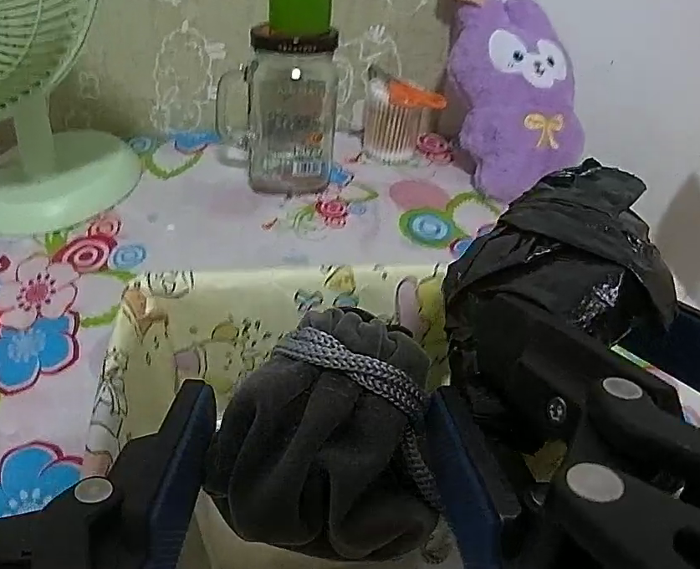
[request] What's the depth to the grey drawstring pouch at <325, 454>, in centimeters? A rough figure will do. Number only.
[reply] 10
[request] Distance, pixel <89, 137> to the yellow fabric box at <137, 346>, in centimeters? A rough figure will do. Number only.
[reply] 37
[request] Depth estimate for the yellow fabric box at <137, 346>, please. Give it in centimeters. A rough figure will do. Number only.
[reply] 19
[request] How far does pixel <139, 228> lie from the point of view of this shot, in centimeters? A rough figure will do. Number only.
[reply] 39
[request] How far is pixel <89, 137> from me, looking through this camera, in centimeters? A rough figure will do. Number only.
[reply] 46
